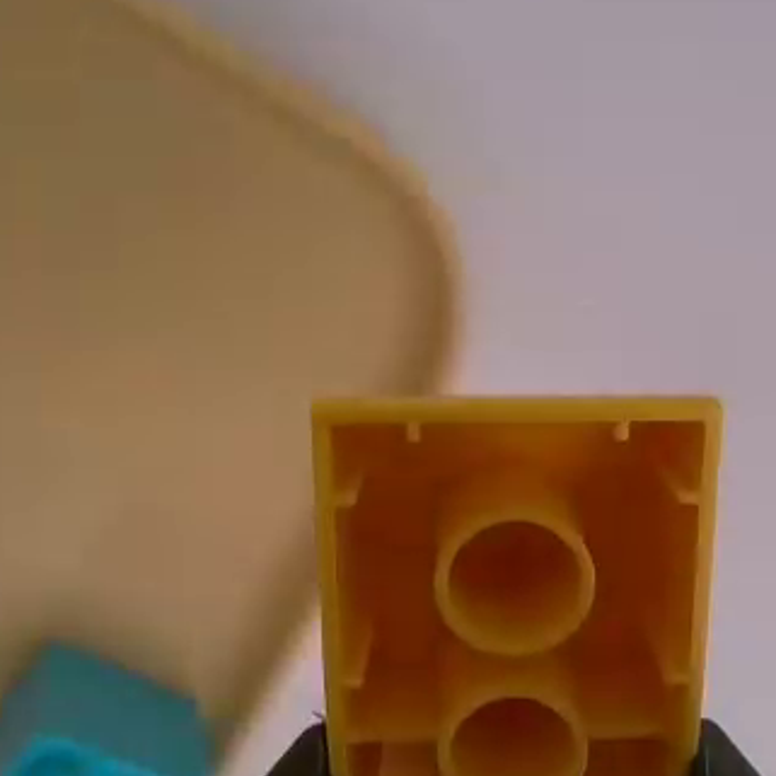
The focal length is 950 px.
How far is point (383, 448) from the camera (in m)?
0.079
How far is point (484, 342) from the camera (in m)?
0.187
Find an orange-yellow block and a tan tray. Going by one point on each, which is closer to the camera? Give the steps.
Orange-yellow block: pixel (518, 547), depth ≈ 8.2 cm
Tan tray: pixel (39, 269), depth ≈ 15.2 cm
Comparison: 8.2 < 15.2
Closer: orange-yellow block
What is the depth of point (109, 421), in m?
0.163
